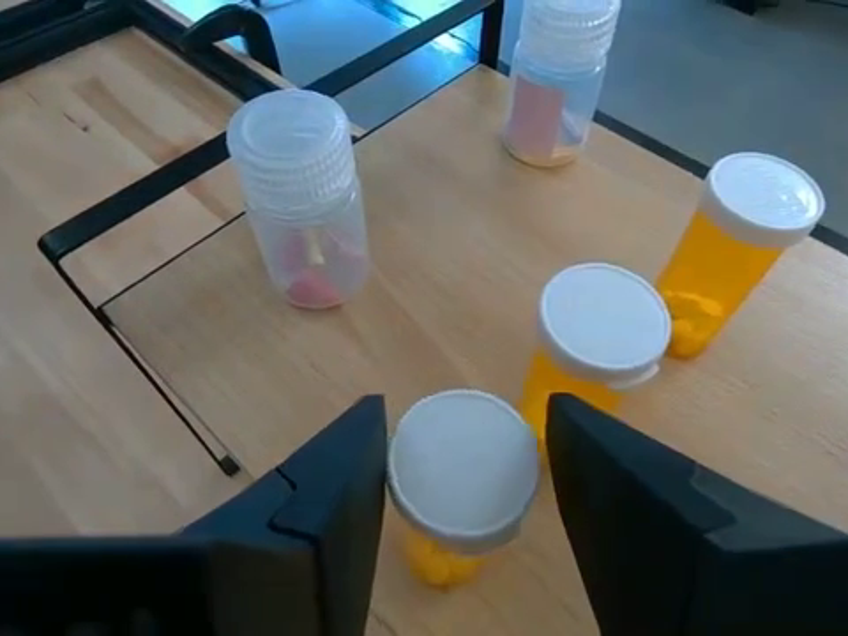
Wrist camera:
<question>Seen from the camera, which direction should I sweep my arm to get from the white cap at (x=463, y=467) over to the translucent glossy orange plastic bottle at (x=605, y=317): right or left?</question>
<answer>Right.</answer>
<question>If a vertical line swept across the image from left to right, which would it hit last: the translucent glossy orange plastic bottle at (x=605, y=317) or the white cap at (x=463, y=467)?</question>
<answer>The translucent glossy orange plastic bottle.</answer>
